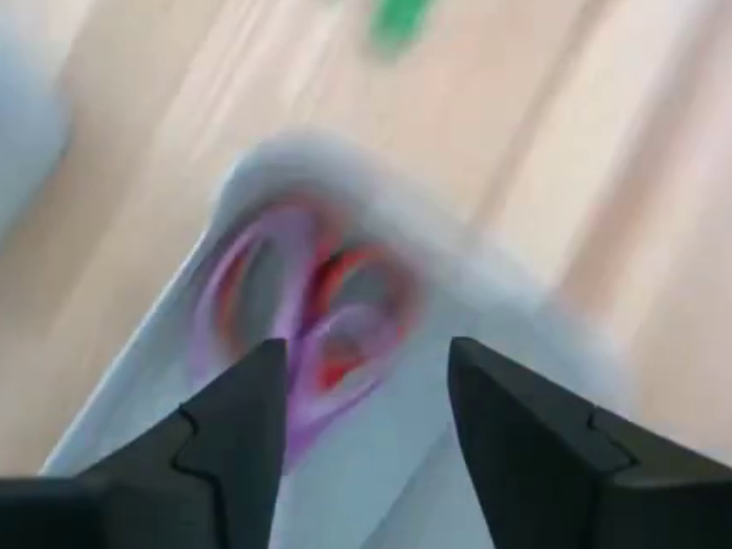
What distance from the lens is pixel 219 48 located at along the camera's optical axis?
0.760 ft

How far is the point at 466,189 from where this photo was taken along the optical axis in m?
0.25

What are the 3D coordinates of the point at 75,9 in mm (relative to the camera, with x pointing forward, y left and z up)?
(221, 123, 112)

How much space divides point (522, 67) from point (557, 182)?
0.180 ft

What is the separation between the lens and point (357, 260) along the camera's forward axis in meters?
0.23

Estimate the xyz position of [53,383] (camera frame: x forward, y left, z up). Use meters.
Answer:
(0.226, 0.135, -0.047)

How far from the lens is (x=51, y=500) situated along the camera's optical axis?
33 mm

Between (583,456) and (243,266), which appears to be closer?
(583,456)

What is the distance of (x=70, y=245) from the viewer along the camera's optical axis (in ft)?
0.74

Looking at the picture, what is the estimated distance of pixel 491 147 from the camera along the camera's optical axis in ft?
0.83

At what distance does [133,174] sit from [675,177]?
0.25 metres

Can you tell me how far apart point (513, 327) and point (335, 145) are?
0.12 metres

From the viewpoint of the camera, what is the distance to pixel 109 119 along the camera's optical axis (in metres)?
0.23

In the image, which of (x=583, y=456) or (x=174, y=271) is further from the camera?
(x=174, y=271)

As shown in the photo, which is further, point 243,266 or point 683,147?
point 683,147

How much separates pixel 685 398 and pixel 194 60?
0.905ft

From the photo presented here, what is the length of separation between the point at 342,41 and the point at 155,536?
0.767 ft

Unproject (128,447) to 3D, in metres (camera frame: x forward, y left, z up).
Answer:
(0.063, 0.028, -0.020)

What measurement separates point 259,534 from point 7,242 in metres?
0.20

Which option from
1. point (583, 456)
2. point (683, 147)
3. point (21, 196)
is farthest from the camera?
point (683, 147)

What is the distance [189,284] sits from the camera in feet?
0.76

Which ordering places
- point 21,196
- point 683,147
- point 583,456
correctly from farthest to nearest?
1. point 683,147
2. point 21,196
3. point 583,456

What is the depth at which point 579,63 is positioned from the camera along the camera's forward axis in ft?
0.85
